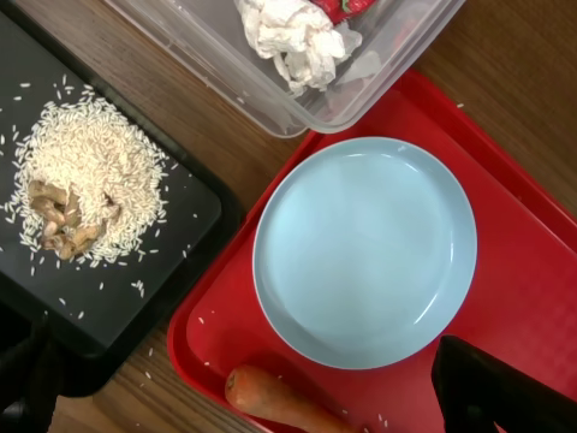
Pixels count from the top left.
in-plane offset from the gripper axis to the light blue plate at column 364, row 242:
right by 3.9 inches, then down by 3.5 inches
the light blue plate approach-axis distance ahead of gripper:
8.3 inches
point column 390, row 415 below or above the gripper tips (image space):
below
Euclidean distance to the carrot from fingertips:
8.8 inches
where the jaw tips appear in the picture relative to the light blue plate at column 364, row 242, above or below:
below
